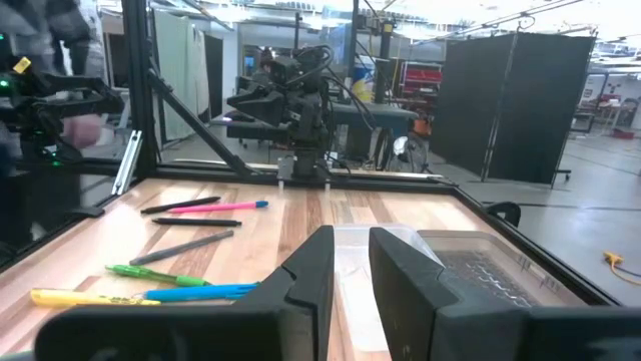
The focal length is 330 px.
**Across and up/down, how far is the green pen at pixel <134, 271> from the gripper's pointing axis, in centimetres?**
You'd move 23.8 centimetres left and 18.5 centimetres down.

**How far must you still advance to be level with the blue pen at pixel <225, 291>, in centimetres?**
Approximately 20.7 centimetres.

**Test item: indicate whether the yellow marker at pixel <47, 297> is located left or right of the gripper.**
For the yellow marker at pixel <47, 297>, it's left.

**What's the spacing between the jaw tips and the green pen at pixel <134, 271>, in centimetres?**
It measures 38.3 centimetres.

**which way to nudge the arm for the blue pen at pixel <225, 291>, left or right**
Left, I think.

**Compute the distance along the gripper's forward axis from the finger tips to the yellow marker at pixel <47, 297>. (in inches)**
Around 7.1 inches forward.

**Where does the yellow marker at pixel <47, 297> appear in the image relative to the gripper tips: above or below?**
In the image, the yellow marker at pixel <47, 297> is below the gripper tips.

